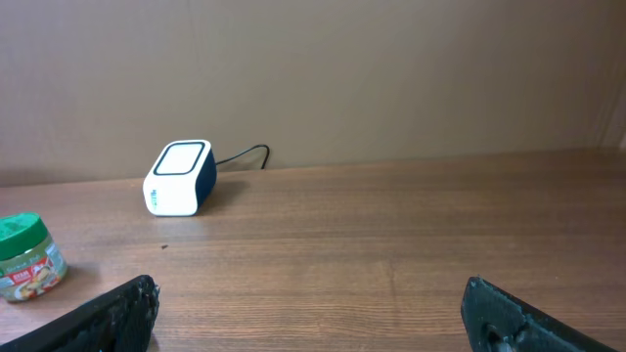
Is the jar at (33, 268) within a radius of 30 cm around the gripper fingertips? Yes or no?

no

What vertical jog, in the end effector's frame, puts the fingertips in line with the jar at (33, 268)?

17.3 cm down

